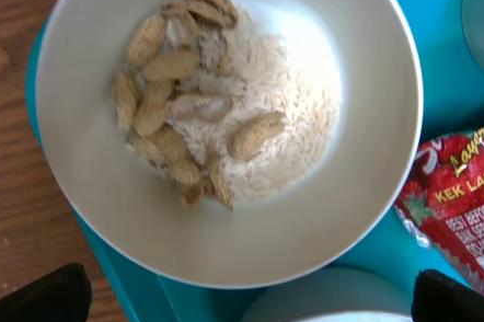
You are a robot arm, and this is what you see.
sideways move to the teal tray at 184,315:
0.036 metres to the left
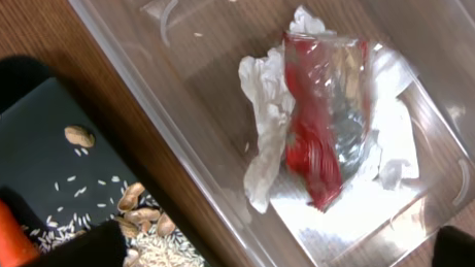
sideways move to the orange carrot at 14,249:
0.200 metres to the left
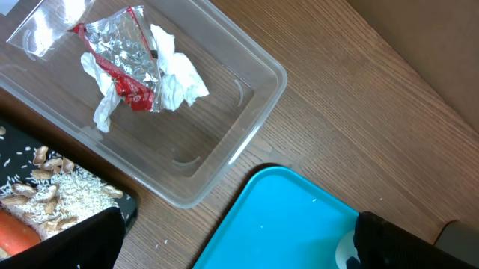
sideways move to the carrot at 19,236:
0.261 metres to the left
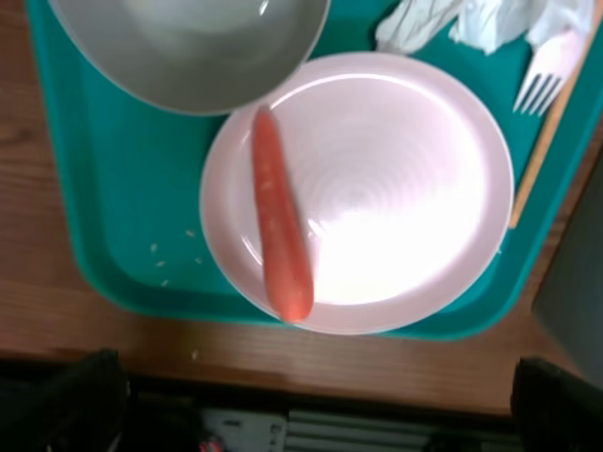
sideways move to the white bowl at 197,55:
0.065 metres to the left
